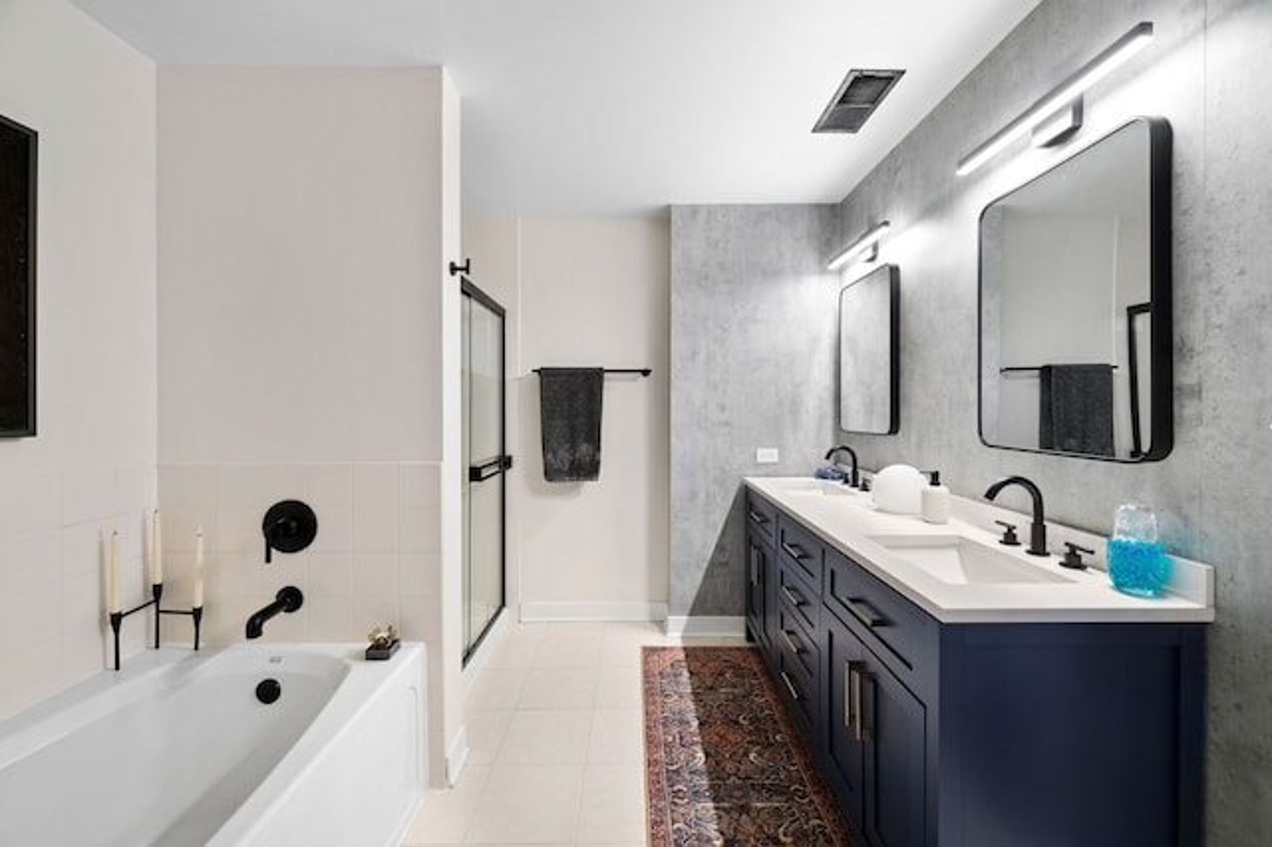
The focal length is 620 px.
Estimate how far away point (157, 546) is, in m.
2.01
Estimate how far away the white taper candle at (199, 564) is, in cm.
195.6
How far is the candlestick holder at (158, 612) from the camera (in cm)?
201.2
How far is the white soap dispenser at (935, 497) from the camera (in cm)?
211.7
